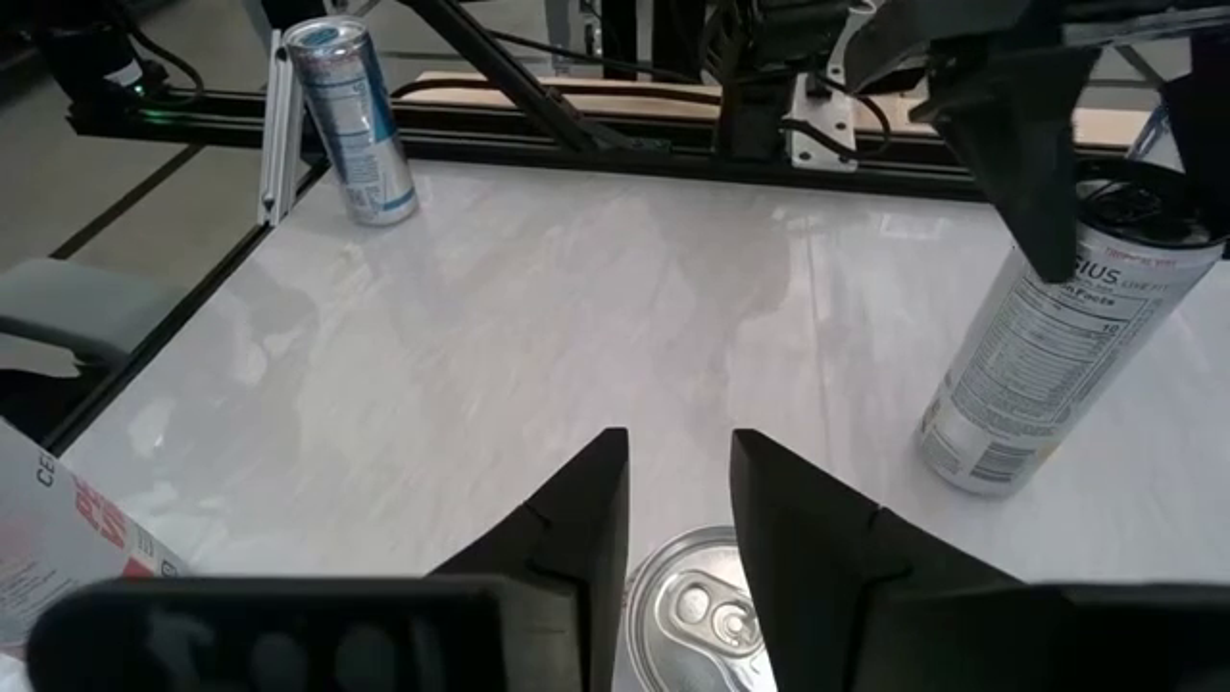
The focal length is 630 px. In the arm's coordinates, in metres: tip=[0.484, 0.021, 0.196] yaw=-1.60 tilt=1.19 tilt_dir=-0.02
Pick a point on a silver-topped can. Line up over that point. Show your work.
Silver-topped can: at (702, 614)
Where the gripper would land: (671, 623)
Error right in the image ≈ 0.008 m
Error up in the image ≈ 0.001 m
Image right, in the arm's axes = (cos(yaw), sin(yaw)) = (cos(-1.60), sin(-1.60)) = (-0.029, -1.000)
Image up, in the arm's axes = (-sin(yaw), cos(yaw)) = (1.000, -0.029)
Move = error right × image right + error up × image up = 0.008 × (-0.029, -1.000) + 0.001 × (1.000, -0.029) = (0.001, -0.008) m
Target = tip + move = (0.484, 0.021) + (0.001, -0.008) = (0.485, 0.013) m
Length of the move = √(0.001² + (-0.008)²) = 0.008 m
Lined up before the move (within 0.02 m)? 0.008 < 0.02, so yes
